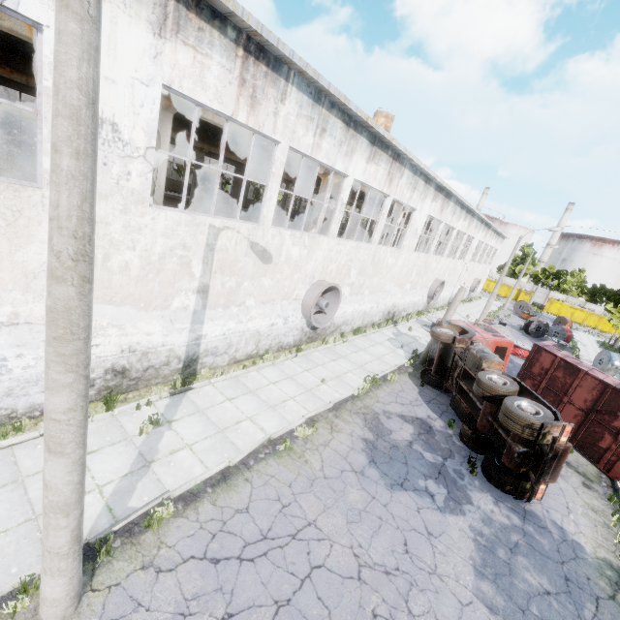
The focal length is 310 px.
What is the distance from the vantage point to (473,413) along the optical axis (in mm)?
12086

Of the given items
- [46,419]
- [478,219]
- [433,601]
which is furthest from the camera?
[478,219]

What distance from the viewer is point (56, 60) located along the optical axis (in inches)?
93.7

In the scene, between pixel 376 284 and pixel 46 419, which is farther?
pixel 376 284

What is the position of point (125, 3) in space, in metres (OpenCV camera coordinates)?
(-3.43, -5.71, 5.77)

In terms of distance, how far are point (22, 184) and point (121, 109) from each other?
2.38 m

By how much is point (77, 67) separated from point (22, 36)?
7.72m

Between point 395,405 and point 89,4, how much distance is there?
42.5ft

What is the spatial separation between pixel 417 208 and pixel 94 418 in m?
18.8

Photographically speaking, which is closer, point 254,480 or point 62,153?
point 62,153

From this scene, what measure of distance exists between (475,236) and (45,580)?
37.5 meters

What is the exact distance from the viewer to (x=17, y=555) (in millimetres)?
5039

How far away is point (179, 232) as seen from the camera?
834 centimetres

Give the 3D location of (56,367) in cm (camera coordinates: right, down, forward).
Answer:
(-258, 59, 316)

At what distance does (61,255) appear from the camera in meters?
2.81

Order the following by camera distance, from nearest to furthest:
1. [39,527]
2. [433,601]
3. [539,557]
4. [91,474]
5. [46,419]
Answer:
[46,419] < [39,527] < [433,601] < [91,474] < [539,557]

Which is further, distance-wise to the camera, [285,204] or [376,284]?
[285,204]

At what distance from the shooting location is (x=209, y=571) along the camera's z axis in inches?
219

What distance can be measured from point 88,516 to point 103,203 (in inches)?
248

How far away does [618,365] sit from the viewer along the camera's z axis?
2475cm

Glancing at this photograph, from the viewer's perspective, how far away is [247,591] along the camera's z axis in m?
5.43

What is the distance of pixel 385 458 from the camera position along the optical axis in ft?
31.1

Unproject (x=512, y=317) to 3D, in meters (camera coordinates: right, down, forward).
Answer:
(27.21, 0.97, 41.56)
